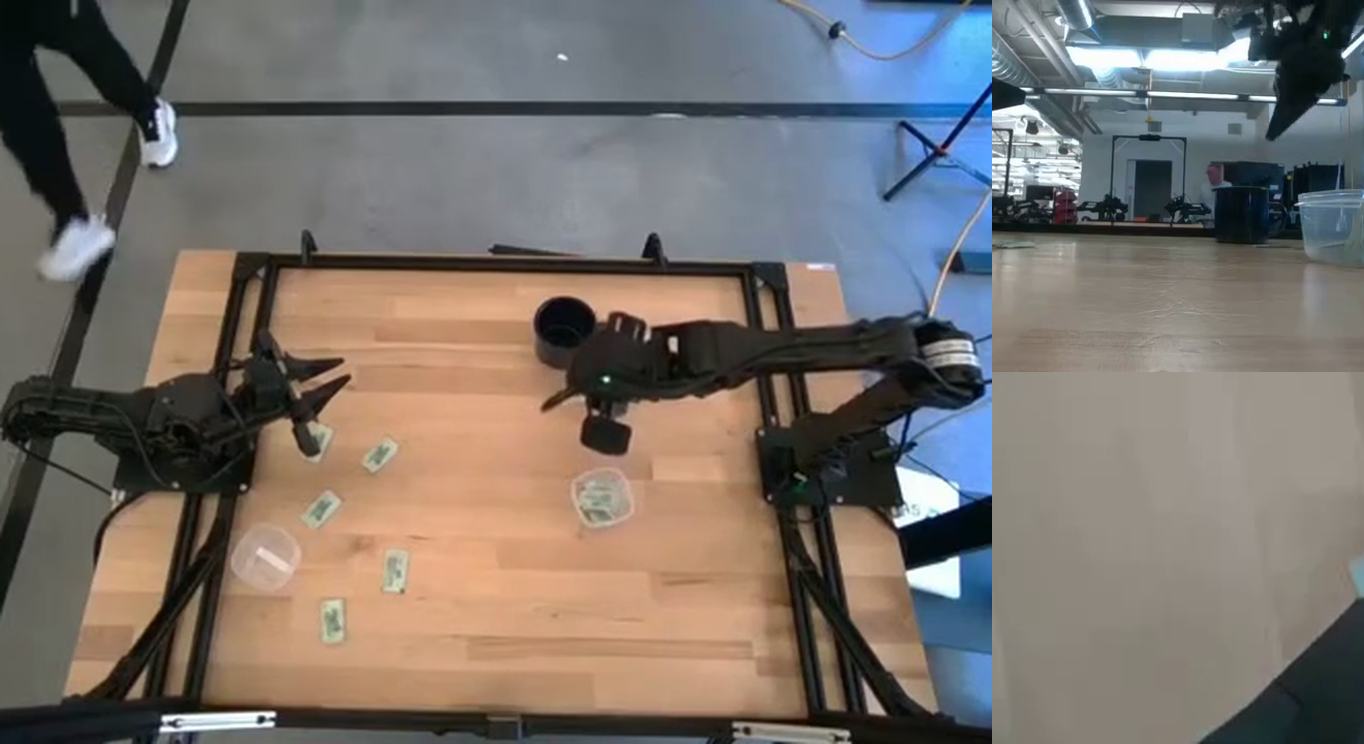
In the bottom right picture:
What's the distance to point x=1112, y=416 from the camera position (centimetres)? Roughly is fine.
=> 25
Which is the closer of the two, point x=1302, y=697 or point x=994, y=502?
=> point x=1302, y=697
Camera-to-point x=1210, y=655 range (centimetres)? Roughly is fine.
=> 25
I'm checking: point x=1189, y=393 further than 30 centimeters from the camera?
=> No.
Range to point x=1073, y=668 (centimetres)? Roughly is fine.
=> 25
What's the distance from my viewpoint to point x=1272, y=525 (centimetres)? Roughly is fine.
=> 25
